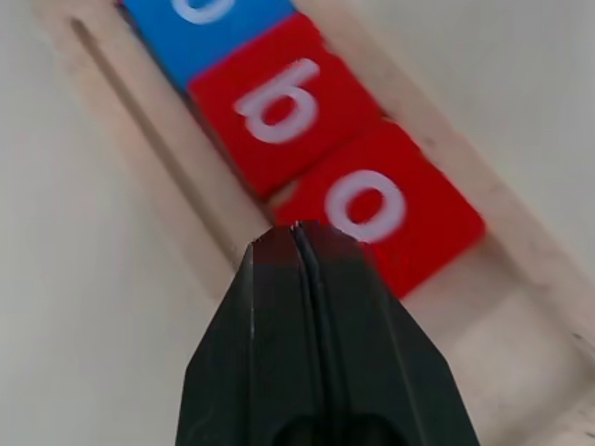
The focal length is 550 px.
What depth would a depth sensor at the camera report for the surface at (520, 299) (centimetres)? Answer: 11.4
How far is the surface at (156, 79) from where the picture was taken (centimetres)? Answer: 12.6
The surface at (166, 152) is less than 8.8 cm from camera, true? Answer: no
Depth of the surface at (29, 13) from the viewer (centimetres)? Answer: 14.0
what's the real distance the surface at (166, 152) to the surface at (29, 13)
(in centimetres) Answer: 6.0
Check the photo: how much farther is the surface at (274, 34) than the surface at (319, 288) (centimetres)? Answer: 4.5
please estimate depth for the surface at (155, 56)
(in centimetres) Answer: 12.7
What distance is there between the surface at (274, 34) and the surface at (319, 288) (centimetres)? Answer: 6.7
